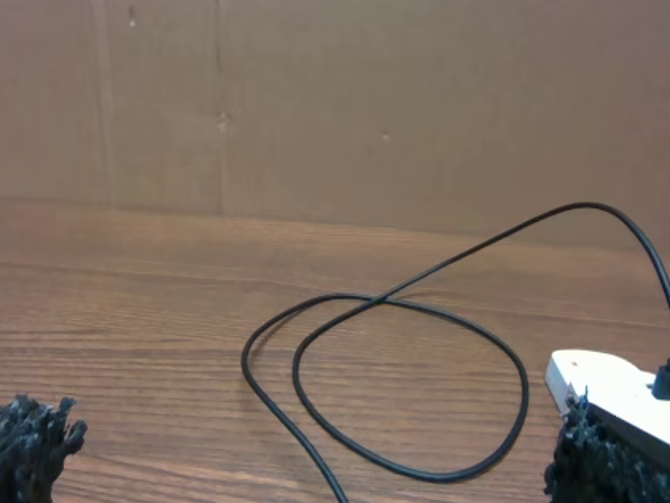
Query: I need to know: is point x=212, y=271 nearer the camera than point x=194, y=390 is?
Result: No.
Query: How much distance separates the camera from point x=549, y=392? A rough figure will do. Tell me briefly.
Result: Point x=549, y=392 is at a depth of 39 centimeters.
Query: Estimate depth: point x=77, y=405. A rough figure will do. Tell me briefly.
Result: Along the camera's viewing axis, point x=77, y=405 is 34 centimeters out.
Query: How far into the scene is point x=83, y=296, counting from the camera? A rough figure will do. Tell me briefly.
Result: Looking through the camera, point x=83, y=296 is about 46 centimeters away.
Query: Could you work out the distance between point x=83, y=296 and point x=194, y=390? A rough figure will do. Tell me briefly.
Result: The 3D distance between point x=83, y=296 and point x=194, y=390 comes to 17 centimeters.
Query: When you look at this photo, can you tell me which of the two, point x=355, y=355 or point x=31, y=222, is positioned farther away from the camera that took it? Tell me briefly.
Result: Looking at point x=355, y=355 and point x=31, y=222, the one further back is point x=31, y=222.
